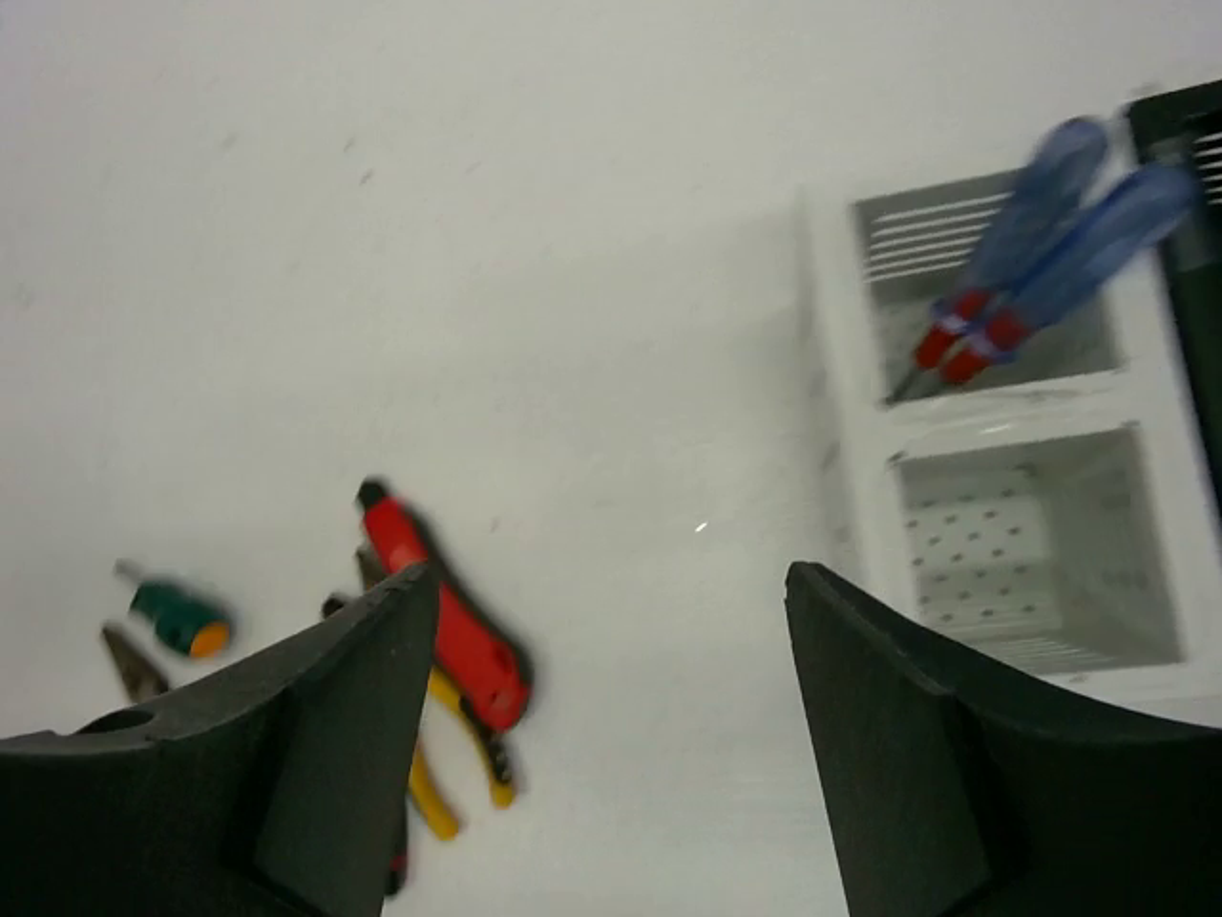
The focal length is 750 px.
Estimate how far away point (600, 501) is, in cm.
39.9
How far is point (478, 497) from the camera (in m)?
0.415
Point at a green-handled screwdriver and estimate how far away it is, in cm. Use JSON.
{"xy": [193, 625], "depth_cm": 41.6}
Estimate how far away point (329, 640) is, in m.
0.102
